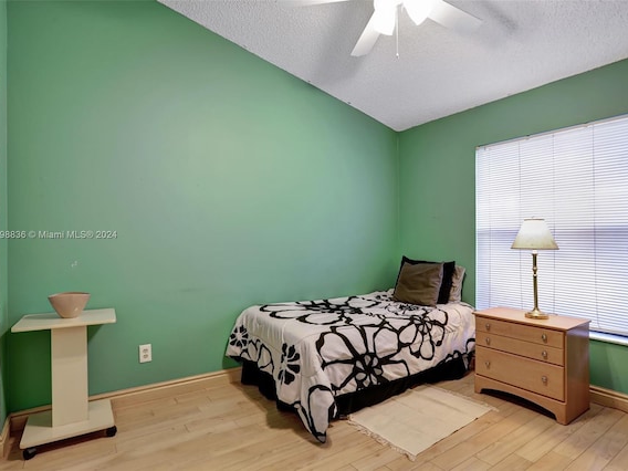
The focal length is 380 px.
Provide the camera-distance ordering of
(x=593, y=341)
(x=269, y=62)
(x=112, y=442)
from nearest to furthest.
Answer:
(x=112, y=442) < (x=593, y=341) < (x=269, y=62)

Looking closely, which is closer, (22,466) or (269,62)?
(22,466)

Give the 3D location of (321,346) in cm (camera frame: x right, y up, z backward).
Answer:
(5, -66, -225)

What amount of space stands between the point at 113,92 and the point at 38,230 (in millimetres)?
1023

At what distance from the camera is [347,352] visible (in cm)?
234

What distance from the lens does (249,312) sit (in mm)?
2957

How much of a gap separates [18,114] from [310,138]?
208cm

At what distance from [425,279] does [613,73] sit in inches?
77.3

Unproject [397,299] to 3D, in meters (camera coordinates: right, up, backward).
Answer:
(0.76, -0.57, -3.37)

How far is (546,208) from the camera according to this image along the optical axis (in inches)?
111

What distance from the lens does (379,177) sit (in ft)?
13.0

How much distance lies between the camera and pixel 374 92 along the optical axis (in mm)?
3396

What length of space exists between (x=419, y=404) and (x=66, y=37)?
10.9 feet

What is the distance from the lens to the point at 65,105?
2.47 m

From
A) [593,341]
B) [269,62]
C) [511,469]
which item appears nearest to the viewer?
[511,469]

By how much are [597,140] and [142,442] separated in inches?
136

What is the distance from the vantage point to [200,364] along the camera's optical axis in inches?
114

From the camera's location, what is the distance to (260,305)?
10.1 ft

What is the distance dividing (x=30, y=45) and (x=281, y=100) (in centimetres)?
172

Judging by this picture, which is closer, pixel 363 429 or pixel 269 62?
pixel 363 429

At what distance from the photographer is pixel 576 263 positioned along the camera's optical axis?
2647mm

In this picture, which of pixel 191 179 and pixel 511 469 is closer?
pixel 511 469

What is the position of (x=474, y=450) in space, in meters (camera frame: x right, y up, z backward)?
(0.85, -1.14, -1.96)
